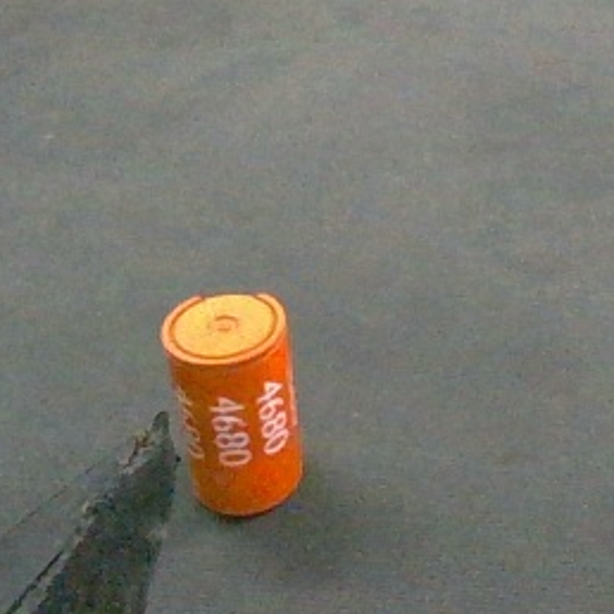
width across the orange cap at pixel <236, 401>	4.4 centimeters
